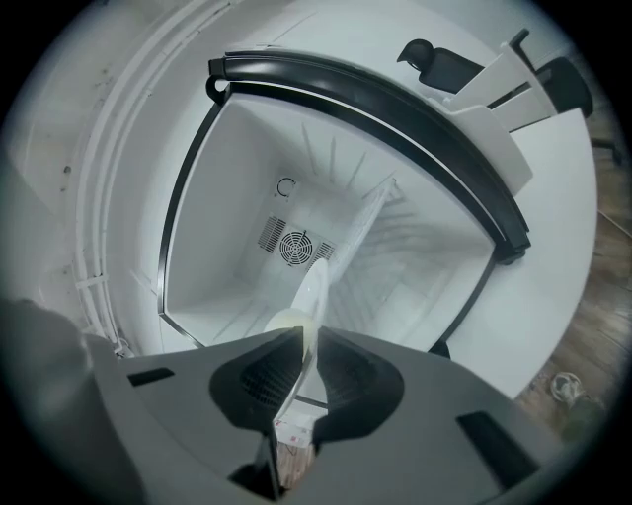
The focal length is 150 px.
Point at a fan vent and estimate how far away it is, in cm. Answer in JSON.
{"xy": [293, 245], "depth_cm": 35.5}
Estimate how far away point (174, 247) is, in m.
0.172
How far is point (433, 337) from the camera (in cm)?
16.6
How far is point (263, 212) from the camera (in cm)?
35.5
